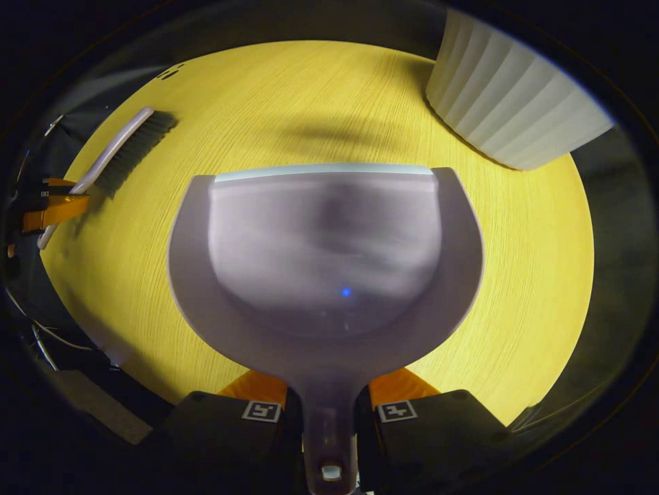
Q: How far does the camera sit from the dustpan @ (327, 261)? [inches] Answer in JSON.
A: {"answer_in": 5.7}
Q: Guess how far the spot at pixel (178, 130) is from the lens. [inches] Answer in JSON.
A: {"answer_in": 6.6}
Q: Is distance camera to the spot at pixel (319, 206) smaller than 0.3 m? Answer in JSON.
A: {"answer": true}
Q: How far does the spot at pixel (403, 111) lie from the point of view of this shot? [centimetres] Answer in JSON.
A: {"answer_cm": 17.2}
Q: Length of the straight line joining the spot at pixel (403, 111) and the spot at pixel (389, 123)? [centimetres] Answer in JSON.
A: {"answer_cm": 3.2}
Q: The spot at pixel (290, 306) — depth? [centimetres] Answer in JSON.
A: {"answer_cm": 14.0}
